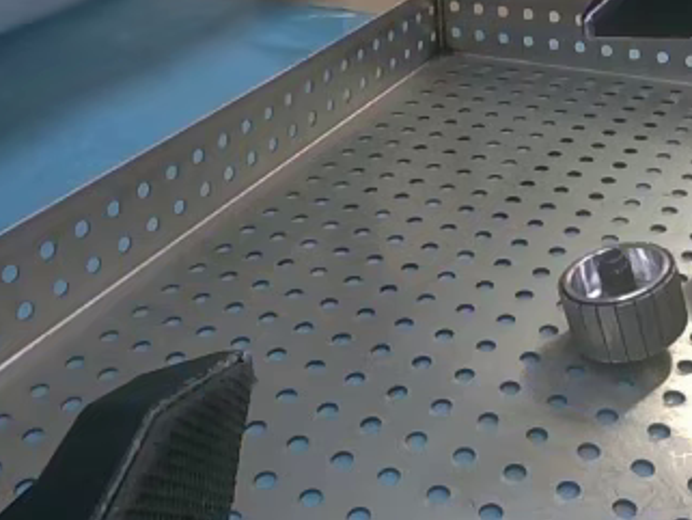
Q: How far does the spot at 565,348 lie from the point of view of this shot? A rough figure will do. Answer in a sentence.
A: That's 253mm.
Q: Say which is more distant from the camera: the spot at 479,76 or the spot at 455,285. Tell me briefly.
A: Looks like the spot at 479,76.
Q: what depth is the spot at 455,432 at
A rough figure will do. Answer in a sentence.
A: Its depth is about 229mm.
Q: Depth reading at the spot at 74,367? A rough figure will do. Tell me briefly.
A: Roughly 281mm.
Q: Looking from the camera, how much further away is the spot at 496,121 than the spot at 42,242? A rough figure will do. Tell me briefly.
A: by 107mm
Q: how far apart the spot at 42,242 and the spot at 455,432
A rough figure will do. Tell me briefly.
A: Around 153mm.
